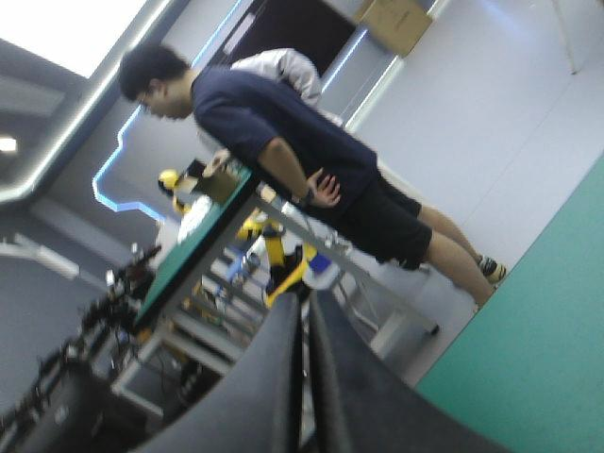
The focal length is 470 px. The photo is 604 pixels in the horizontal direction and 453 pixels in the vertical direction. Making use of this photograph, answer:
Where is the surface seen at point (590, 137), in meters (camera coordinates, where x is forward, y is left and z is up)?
(1.953, -1.208, 0.274)

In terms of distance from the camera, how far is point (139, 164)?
5.315m

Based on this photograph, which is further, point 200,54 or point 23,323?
point 200,54

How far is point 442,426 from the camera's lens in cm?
6.3

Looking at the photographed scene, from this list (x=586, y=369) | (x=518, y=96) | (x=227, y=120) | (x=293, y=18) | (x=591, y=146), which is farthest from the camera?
(x=293, y=18)

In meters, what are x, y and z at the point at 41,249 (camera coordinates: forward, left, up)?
(2.304, 1.252, -0.227)

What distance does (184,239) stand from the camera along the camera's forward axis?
2.348 metres

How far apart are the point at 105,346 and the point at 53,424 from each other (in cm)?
54.6

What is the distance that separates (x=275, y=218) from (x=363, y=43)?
3.732m

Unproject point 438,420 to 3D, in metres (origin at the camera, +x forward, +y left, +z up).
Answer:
(0.065, -0.019, -0.030)

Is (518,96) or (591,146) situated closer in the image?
(591,146)

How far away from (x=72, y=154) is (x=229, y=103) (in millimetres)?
4479

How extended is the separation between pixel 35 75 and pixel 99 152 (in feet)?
4.483

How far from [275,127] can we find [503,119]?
1716 mm

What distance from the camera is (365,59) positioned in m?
5.021

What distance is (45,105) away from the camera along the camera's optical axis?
4497mm

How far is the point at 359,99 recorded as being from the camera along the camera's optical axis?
506.7 centimetres

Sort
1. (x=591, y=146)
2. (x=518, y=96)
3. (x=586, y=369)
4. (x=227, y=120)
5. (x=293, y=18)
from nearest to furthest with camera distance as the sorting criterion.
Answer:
1. (x=586, y=369)
2. (x=227, y=120)
3. (x=591, y=146)
4. (x=518, y=96)
5. (x=293, y=18)

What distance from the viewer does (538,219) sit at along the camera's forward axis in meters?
1.898

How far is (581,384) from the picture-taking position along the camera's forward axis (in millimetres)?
459

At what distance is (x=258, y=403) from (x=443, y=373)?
60.1 cm

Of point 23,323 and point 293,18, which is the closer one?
point 23,323

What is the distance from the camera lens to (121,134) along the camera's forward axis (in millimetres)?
5231
